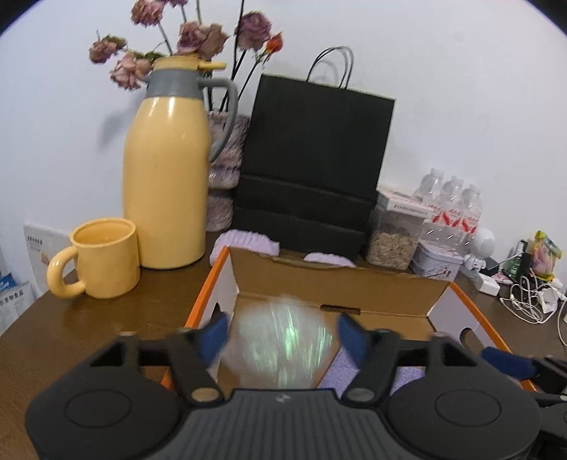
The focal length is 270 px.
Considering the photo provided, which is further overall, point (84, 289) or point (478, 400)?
point (84, 289)

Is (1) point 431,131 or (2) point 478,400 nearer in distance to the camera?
(2) point 478,400

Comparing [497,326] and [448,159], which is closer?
[497,326]

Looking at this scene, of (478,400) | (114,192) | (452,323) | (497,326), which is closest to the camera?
(478,400)

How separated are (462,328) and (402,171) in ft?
1.28

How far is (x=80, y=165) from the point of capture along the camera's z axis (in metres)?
0.57

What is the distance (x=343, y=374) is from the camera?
24.0cm

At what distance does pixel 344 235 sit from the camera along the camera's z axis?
487 mm

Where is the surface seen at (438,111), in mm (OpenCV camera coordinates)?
(355, -331, 464)

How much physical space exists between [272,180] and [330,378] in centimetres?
35.2

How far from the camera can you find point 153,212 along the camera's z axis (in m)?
0.32

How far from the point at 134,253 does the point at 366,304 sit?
319mm

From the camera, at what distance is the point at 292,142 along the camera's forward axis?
43.6 cm

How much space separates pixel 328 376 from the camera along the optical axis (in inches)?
9.32

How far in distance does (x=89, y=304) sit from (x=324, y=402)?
32.4 centimetres

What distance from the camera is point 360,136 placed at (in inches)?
16.27

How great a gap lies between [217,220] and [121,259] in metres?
0.25

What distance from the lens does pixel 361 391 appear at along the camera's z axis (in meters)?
0.06

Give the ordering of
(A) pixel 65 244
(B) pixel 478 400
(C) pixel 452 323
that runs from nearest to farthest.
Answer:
(B) pixel 478 400 → (C) pixel 452 323 → (A) pixel 65 244

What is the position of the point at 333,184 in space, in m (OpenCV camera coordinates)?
(0.089, -0.128, 0.455)

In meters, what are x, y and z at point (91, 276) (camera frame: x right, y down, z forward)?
(-0.234, 0.026, 0.259)

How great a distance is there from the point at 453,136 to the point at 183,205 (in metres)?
0.60

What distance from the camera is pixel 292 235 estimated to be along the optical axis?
1.632ft
